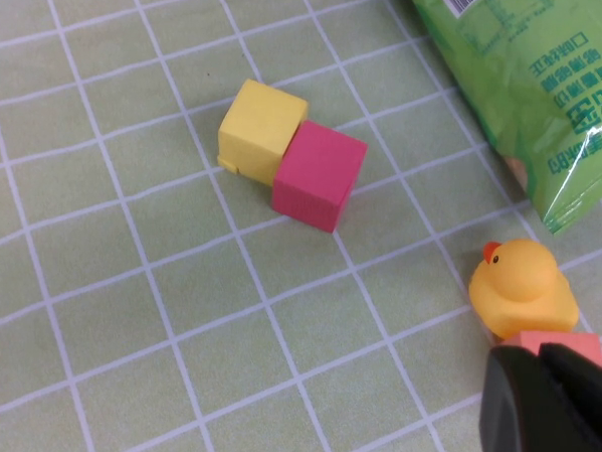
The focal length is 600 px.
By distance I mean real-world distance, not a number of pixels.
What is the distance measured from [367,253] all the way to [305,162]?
0.202 ft

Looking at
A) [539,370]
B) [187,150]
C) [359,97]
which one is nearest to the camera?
[539,370]

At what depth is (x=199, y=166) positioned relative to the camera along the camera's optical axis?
1.121ft

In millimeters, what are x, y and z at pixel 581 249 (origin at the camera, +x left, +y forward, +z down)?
(-153, 335, 13)

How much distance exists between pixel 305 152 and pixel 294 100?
1.26 inches

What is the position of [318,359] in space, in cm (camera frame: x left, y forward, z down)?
(-0.8, 30.0, 6.6)

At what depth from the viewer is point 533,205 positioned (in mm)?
321

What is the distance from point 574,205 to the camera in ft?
1.016

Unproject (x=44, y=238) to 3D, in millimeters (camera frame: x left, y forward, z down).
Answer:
(133, 317, 6)

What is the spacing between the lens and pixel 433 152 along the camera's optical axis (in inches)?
13.99

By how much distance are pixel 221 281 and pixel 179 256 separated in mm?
26

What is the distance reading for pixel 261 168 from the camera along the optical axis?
32.5 cm

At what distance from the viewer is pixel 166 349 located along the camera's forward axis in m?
0.297

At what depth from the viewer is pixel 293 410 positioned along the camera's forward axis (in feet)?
0.947

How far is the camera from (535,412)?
0.088m

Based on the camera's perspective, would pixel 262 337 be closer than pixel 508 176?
Yes

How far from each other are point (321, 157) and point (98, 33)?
0.174m

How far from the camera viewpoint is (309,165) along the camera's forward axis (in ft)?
0.993

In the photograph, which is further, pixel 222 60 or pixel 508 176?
pixel 222 60

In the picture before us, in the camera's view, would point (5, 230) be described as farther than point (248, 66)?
No

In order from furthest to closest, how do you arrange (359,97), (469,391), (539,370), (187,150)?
(359,97) > (187,150) > (469,391) > (539,370)

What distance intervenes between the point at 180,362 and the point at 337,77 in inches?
7.65
